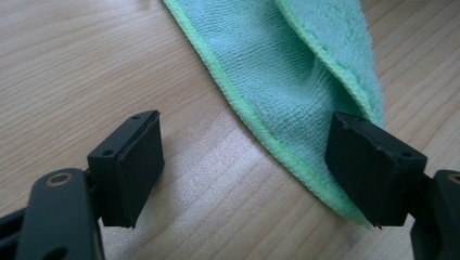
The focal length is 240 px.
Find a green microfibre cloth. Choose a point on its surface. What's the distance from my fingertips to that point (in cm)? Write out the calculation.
Where the fingertips would meet: at (240, 119), depth: about 10.8 cm
Green microfibre cloth: at (284, 51), depth: about 11.7 cm
Forward = object depth - fingertip depth = 11.7 - 10.8 = 0.9 cm
Right of the fingertips: about 2.2 cm
Down from the fingertips: about -3.5 cm
Straight-line distance = sqrt(forward^2 + right^2 + down^2) = sqrt(0.9^2 + 2.2^2 + (-3.5)^2) = 4.2 cm
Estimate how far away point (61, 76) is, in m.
0.122
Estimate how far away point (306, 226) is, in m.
0.094
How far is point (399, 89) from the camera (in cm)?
12.4
